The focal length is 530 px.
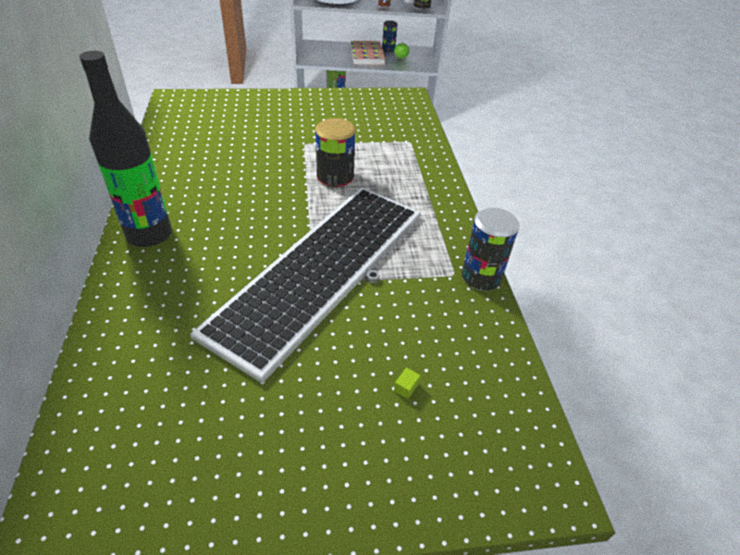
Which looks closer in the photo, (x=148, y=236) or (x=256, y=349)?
(x=256, y=349)

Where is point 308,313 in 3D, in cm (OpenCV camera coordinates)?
(-9.0, 5.2, 76.9)

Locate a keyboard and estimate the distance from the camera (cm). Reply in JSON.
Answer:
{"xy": [304, 284], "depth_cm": 80.7}

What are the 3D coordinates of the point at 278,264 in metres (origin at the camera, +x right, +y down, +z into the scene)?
(-0.145, -0.021, 0.836)

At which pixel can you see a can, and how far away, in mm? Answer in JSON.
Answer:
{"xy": [335, 152], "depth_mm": 956}

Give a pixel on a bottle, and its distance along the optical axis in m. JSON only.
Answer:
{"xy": [125, 159], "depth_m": 0.757}

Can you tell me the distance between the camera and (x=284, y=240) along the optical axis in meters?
0.901

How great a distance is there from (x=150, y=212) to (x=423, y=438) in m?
0.543

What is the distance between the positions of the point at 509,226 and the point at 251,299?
0.395m

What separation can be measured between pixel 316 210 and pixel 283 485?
20.03 inches

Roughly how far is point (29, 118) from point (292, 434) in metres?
0.618

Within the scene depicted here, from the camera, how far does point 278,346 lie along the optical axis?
72.3cm

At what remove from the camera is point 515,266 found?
1889 mm

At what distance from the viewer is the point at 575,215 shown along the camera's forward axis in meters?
2.119

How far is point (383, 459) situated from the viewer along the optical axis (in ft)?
2.080

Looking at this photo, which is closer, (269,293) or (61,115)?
(269,293)

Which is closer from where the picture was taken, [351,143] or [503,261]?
[503,261]

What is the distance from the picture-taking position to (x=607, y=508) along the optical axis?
1294mm

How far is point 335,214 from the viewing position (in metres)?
0.932

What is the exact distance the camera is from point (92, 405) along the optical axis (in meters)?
0.664
